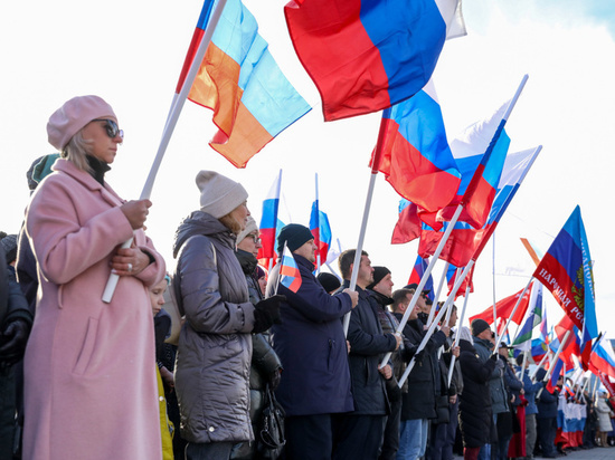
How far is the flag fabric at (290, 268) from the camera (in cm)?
559.4
